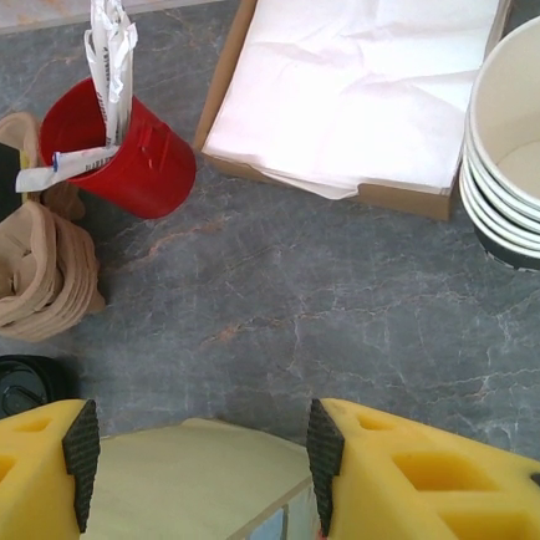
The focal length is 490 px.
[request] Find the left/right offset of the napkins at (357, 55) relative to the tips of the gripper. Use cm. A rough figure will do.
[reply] right by 13 cm
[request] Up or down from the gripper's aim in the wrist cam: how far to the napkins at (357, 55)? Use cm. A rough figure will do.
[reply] up by 3 cm
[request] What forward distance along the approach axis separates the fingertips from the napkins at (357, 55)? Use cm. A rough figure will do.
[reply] 34 cm
